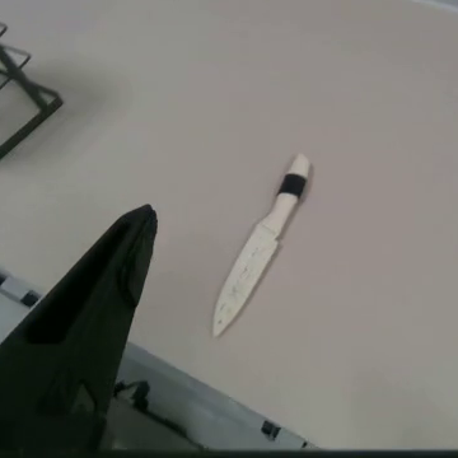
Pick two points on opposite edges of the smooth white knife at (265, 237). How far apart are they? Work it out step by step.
True span ≈ 18.2 cm
Opposite edges: (212, 330), (309, 163)
Span in the image = sqrt((309 - 212)^2 + (330 - 163)^2) = 193 px
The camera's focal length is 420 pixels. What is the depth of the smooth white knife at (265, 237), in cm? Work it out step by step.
Distance from the camera = focal length * true span / span in the image = 420 * 18.2 / 193 = 39.6 cm
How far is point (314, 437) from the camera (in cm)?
31.9
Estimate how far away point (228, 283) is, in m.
0.36
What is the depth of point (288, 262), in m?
0.38
